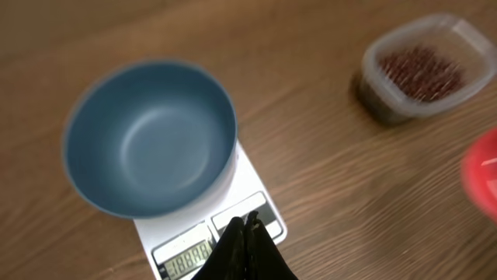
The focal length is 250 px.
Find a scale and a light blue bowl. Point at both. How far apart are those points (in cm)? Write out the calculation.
Scale: pixel (180, 236), depth ≈ 28.2 cm
Light blue bowl: pixel (151, 135), depth ≈ 30.6 cm
Difference across the image ≈ 12.0 cm
Depth difference = 30.6 − 28.2 = 2.4 cm
Distance = √(difference across the image² + depth difference²) = √(12.0² + 2.4²) = 12.2 cm
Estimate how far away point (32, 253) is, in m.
0.293
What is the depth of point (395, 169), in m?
0.338
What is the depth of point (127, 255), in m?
0.293
